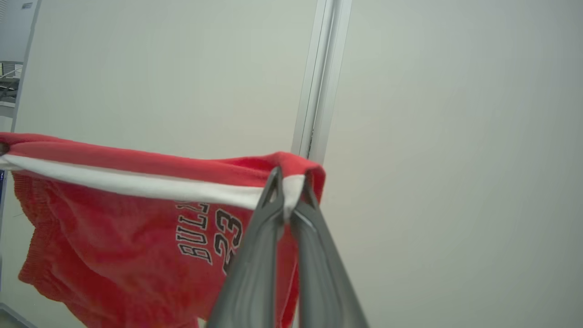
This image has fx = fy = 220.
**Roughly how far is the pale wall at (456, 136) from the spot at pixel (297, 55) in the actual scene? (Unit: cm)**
Around 33.4cm

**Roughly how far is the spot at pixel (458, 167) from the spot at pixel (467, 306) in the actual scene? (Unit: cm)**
Around 25.2cm

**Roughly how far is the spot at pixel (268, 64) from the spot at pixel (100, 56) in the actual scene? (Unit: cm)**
Around 39.8cm

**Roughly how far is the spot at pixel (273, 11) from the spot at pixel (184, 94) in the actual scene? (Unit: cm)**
Around 24.9cm

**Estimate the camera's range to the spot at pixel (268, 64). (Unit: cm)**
Around 44.1cm

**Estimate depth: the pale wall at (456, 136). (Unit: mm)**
Around 405mm

